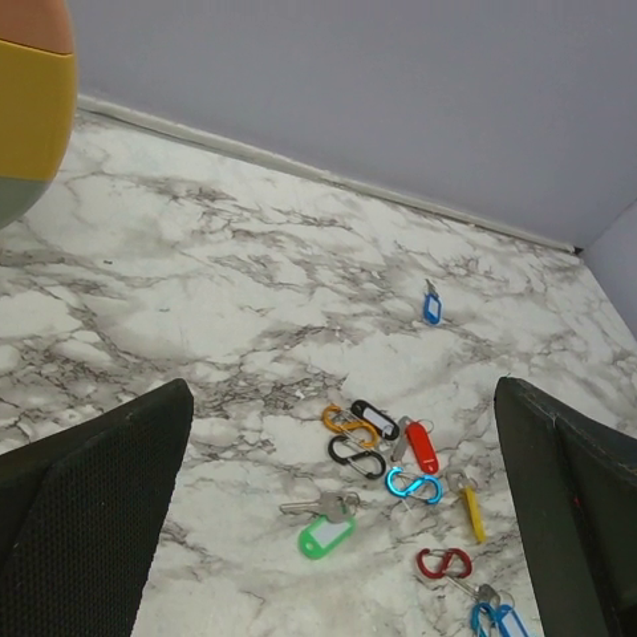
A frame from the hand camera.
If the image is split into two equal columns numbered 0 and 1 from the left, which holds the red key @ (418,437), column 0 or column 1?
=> column 1
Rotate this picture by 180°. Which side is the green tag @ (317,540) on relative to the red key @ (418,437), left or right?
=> right
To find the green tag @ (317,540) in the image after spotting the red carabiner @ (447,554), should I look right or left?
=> left
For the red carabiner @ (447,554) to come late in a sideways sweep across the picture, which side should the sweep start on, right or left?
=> left
